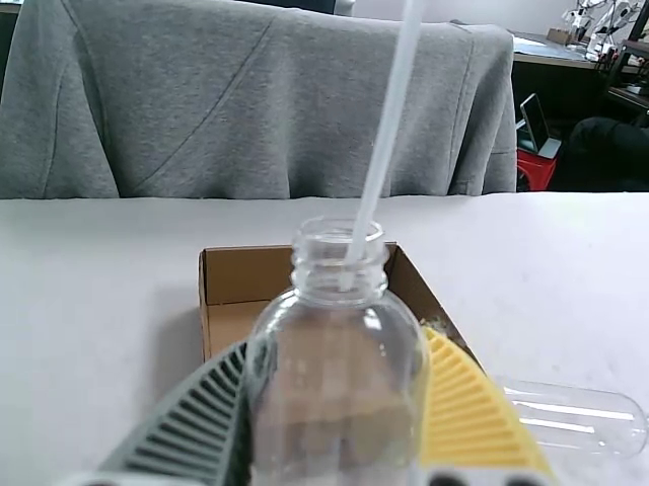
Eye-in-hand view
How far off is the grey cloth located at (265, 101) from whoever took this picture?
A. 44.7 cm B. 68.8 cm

A

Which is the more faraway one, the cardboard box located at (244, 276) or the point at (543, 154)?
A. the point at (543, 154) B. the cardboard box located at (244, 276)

A

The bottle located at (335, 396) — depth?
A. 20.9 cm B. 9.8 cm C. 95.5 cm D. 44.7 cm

B

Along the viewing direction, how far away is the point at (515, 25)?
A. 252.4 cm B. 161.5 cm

A

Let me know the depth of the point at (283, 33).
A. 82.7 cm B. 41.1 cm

B

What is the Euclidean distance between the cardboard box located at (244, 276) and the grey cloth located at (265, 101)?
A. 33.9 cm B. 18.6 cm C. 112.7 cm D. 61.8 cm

B

